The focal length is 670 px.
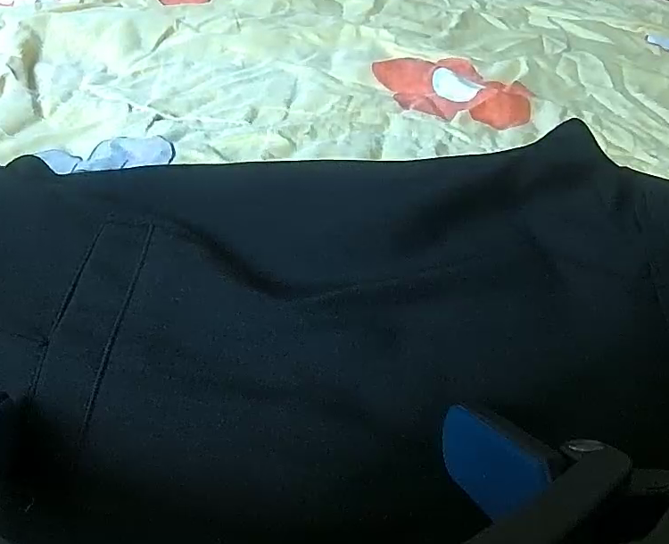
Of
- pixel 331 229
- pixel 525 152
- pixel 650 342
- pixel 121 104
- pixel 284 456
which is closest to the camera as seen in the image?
pixel 284 456

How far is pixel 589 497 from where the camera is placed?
0.277 ft

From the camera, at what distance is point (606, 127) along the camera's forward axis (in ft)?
1.129

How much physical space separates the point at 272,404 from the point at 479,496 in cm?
5.8

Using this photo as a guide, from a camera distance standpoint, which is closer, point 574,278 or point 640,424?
point 640,424

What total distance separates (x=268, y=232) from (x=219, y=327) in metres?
0.051

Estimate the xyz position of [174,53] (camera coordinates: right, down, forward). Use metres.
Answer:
(-0.098, -0.136, 0.391)

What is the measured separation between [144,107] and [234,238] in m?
0.144

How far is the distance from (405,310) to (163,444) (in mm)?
81

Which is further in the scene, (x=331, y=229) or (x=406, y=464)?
(x=331, y=229)

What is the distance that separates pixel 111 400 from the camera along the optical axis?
0.496 ft

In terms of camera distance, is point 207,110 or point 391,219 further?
point 207,110

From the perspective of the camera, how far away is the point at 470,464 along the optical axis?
0.418 feet

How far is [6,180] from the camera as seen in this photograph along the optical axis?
0.637 ft

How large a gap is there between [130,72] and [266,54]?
85 mm

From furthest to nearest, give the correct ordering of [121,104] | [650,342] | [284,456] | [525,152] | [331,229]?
1. [121,104]
2. [525,152]
3. [331,229]
4. [650,342]
5. [284,456]

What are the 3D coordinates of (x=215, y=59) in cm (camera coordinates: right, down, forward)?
(-7.0, -12.9, 38.5)

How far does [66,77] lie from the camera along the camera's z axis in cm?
35.7

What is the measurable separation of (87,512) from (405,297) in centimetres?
10.9

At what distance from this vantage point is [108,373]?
157 mm

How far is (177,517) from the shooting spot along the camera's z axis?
0.132 metres

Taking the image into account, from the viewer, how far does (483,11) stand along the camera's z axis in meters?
0.541

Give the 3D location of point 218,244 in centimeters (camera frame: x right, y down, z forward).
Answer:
(-3.7, -0.9, 21.1)
